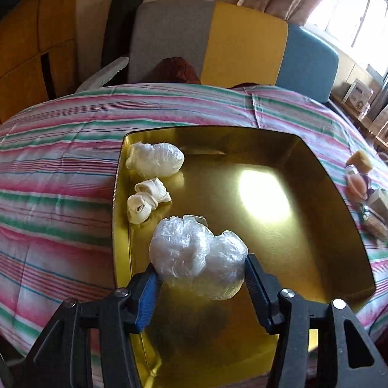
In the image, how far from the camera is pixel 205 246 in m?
0.108

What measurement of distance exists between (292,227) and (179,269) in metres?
0.188

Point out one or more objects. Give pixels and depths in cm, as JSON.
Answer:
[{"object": "shiny gold box", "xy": [312, 167], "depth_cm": 24.2}]

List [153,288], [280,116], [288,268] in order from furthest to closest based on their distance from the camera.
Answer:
[280,116], [288,268], [153,288]

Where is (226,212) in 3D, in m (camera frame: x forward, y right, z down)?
(0.224, 0.040, 0.023)

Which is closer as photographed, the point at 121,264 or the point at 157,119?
the point at 121,264

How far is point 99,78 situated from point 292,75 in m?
0.904

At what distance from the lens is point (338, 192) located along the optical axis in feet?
0.645

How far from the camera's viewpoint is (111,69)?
0.580 metres

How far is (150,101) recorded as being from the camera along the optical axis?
0.363 m

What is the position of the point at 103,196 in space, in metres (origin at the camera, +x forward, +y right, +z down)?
(0.220, -0.119, 0.002)

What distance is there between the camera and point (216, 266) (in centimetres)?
10.2

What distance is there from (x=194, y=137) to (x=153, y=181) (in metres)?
0.096

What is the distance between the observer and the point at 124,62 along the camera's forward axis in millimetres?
675

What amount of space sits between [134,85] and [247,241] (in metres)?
0.439

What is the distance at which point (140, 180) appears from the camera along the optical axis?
0.727 ft

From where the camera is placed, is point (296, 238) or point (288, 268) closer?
point (288, 268)

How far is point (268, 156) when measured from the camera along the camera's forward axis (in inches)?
11.51
